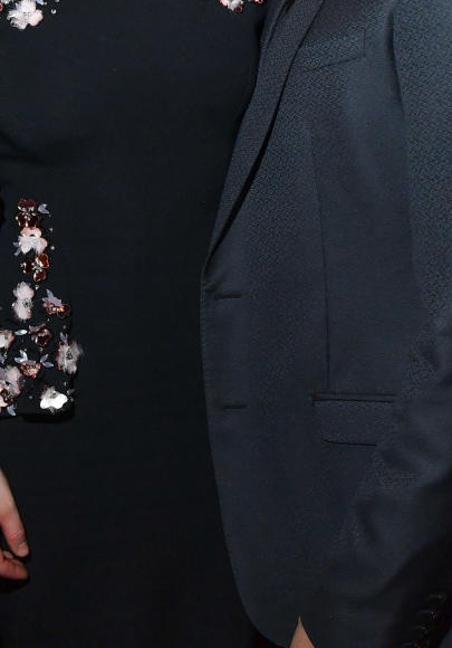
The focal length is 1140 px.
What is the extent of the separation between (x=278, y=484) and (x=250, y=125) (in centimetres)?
38

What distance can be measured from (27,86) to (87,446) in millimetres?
430

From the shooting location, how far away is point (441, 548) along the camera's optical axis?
104cm

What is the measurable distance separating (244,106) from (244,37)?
0.26ft

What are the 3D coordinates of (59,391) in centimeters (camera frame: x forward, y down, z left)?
(132, 7, 19)

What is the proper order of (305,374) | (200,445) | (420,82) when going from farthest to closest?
(200,445) → (305,374) → (420,82)

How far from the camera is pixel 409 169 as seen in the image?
0.98m

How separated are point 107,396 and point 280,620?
32cm

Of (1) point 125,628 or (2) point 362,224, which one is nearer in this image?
(2) point 362,224

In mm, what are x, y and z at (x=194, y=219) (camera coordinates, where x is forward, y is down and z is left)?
(1304, -120, 36)

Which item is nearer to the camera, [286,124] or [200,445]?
[286,124]

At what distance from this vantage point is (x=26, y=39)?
4.00ft

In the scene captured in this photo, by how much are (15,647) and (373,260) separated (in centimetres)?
73

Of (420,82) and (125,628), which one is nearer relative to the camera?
(420,82)

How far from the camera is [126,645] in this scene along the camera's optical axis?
1.45m

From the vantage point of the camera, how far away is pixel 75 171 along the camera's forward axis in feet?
4.14

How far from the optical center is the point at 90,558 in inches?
55.7

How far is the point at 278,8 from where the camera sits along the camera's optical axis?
126 cm

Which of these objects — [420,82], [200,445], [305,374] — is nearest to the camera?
[420,82]

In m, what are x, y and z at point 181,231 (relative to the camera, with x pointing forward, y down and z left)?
(1.30, -0.11, 0.05)

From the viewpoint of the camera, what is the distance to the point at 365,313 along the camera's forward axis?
108 centimetres

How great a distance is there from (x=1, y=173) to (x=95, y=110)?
145 millimetres

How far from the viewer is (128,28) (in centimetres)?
124
